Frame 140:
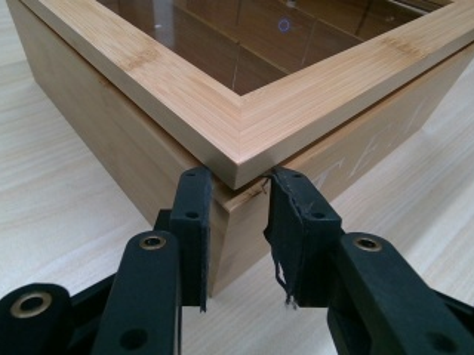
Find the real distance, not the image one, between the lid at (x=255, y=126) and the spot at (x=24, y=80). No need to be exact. 10 in.
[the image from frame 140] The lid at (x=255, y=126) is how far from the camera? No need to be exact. 4 in.
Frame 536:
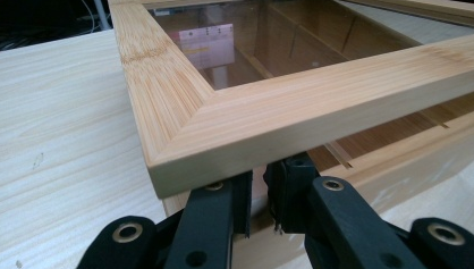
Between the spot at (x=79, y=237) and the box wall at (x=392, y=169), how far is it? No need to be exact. 7 in.
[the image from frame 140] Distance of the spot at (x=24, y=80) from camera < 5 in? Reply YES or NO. NO.
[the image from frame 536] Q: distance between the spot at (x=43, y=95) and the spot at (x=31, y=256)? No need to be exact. 7 in.
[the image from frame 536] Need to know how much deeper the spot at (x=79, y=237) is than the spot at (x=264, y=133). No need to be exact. 3 in.
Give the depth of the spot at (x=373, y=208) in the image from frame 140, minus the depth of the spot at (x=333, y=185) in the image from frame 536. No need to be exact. 5 in.
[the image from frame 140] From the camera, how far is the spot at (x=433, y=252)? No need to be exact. 8 in.
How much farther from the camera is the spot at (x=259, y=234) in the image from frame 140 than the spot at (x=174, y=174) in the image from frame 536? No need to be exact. 3 in.
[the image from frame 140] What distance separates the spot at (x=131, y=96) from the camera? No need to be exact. 5 in.
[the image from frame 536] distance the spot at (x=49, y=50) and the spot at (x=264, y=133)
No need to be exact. 15 in.
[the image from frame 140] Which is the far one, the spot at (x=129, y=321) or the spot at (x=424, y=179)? The spot at (x=424, y=179).
